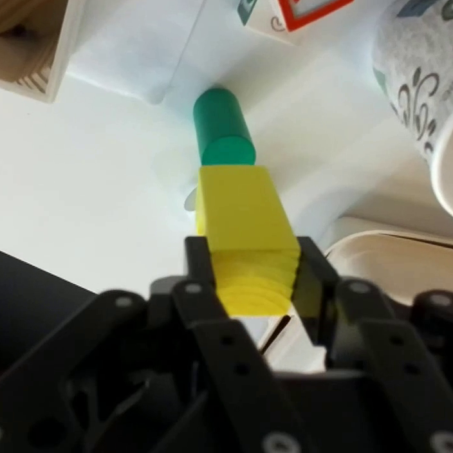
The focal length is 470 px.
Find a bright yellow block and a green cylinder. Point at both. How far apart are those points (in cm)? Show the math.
Bright yellow block: pixel (244, 226), depth ≈ 16.4 cm
Green cylinder: pixel (224, 138), depth ≈ 23.4 cm
Gap across the image ≈ 4.3 cm
Depth gap = 23.4 - 16.4 = 7.0 cm
Distance = √(gap across the image² + depth gap²) = √(4.3² + 7.0²) = 8.2 cm
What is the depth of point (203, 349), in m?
0.094
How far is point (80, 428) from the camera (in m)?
0.090
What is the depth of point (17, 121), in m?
0.293
